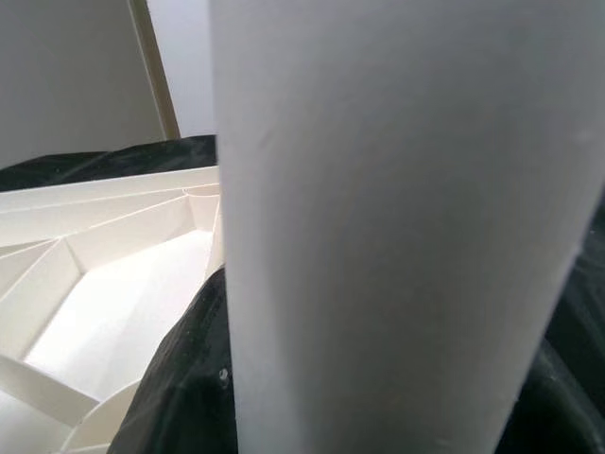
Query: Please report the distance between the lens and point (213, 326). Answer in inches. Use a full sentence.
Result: From the viewpoint of this photo, point (213, 326) is 2.6 inches away.
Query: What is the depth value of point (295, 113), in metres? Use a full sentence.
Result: Looking through the camera, point (295, 113) is about 0.042 metres away.
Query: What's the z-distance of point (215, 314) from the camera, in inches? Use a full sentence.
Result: The distance between the lens and point (215, 314) is 2.6 inches.
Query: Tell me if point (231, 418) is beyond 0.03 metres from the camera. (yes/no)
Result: yes
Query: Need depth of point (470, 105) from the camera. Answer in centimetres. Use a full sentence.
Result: The depth of point (470, 105) is 4.0 centimetres.
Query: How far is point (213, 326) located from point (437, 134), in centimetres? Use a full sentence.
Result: Measured in 3D, the distance from point (213, 326) to point (437, 134) is 4.7 centimetres.
